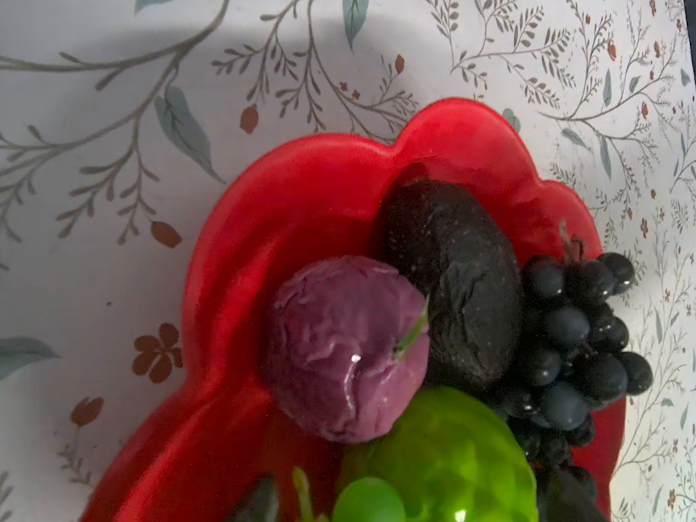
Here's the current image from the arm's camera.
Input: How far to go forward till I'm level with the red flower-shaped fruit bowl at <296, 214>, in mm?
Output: Approximately 69 mm.
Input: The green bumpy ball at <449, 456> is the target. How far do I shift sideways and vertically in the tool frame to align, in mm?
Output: The in-plane displacement from the gripper axis to the green bumpy ball at <449, 456> amounts to 15 mm to the right and 38 mm down.
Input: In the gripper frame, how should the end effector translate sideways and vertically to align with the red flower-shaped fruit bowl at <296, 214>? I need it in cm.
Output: The gripper should go 3 cm to the left and 4 cm up.
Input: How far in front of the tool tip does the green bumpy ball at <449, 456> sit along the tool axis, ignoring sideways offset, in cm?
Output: Around 4 cm to go.
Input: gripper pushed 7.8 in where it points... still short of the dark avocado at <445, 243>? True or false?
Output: False.
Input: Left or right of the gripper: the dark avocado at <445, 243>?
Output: Going by the photo, right.
